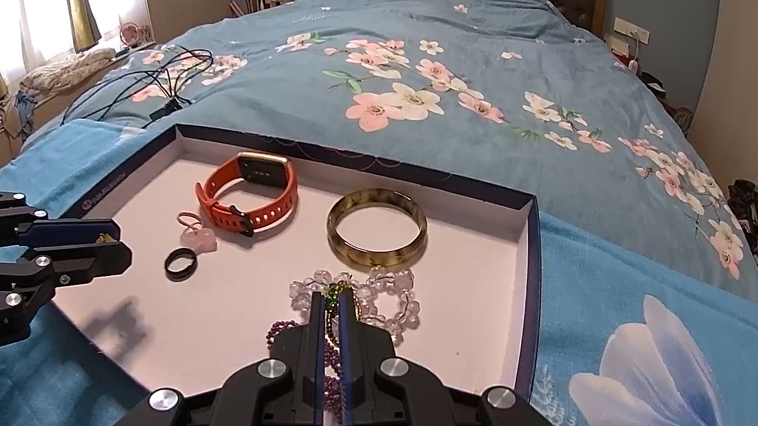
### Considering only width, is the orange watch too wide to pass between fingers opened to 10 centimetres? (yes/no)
No.

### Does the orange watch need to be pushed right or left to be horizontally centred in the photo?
Right.

